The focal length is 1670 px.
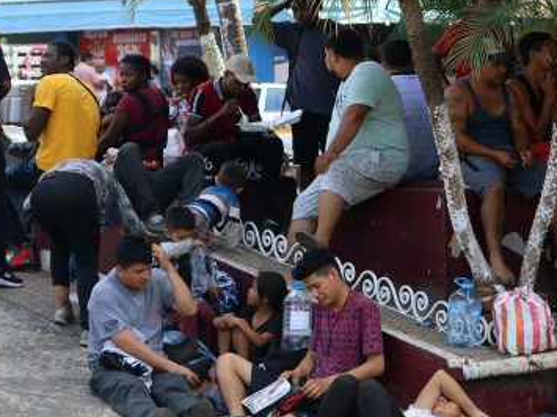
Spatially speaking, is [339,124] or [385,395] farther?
[339,124]

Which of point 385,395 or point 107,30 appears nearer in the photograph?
point 385,395

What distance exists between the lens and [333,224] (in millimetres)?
10277

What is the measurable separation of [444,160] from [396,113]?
0.60m

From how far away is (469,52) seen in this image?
9.35 m

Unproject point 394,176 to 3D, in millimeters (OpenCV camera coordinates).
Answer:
(712, -197, 10296)

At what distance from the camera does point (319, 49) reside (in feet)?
38.4

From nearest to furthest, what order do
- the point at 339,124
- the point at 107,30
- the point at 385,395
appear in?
1. the point at 385,395
2. the point at 339,124
3. the point at 107,30

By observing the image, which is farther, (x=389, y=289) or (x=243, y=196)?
(x=243, y=196)

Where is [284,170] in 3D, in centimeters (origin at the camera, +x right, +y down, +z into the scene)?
(5, -30, 1304)

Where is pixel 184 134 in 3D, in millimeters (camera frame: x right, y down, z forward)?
(-675, -534, 11979)

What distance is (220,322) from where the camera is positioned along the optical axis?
10.0m

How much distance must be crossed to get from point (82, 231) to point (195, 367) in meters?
1.28

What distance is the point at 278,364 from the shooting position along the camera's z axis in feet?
31.5

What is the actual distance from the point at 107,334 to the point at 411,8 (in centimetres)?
259

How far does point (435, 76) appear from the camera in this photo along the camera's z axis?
9.94 metres

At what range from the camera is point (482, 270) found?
986cm

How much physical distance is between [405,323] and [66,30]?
22.8m

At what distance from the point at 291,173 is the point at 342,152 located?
292cm

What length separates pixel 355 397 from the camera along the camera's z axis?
8544mm

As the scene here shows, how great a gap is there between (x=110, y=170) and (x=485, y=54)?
107 inches

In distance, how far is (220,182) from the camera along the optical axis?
36.8 feet

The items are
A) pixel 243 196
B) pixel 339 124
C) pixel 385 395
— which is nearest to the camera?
pixel 385 395
